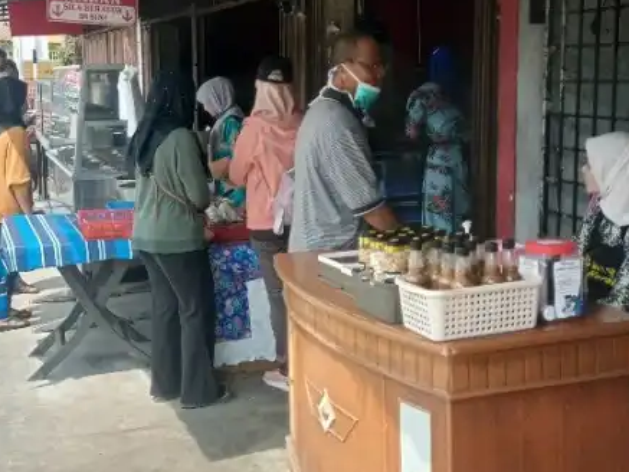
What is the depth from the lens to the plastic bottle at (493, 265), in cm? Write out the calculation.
Edges: (492, 240), (492, 284)
Actual size parallel to the image plane ~ 12.9 cm
Size in the image = 284 - 240 = 44 px
Focal length ~ 960 px
Depth = focal length * actual size / size in the image = 960 * 12.9 / 44 = 281.5 cm
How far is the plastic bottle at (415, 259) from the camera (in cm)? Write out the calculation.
Edges: (416, 238), (416, 285)
Actual size parallel to the image plane ~ 14.1 cm
Size in the image = 285 - 238 = 47 px
Depth = focal length * actual size / size in the image = 960 * 14.1 / 47 = 288.0 cm
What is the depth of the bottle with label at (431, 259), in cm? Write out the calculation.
Edges: (431, 236), (431, 288)
Actual size parallel to the image plane ~ 15.7 cm
Size in the image = 288 - 236 = 52 px
Depth = focal length * actual size / size in the image = 960 * 15.7 / 52 = 289.8 cm
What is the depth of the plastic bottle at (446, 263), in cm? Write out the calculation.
Edges: (448, 242), (444, 289)
Actual size parallel to the image plane ~ 13.7 cm
Size in the image = sqrt((448 - 444)**2 + (289 - 242)**2) = 47 px
Depth = focal length * actual size / size in the image = 960 * 13.7 / 47 = 279.8 cm
